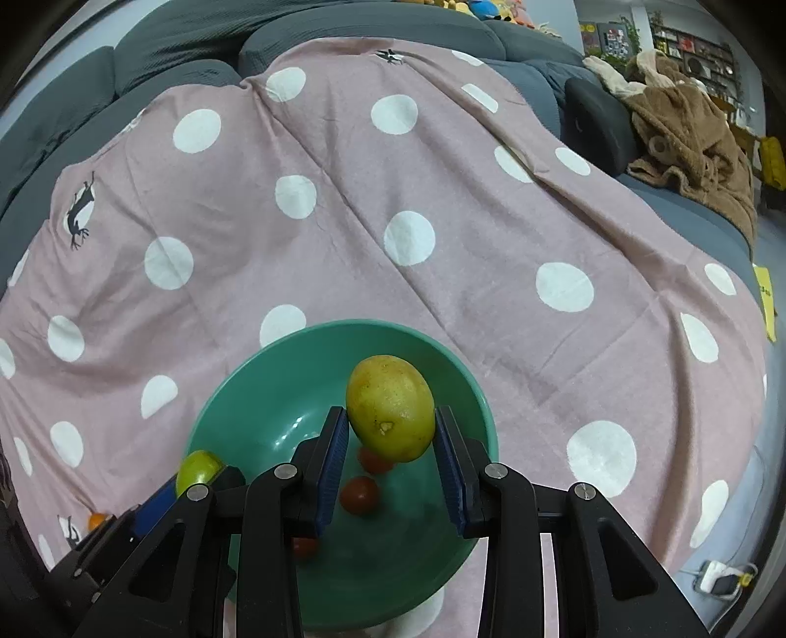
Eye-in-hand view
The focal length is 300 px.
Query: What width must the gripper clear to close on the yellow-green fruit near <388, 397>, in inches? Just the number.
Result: 1.3
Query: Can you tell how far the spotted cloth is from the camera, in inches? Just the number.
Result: 13.9
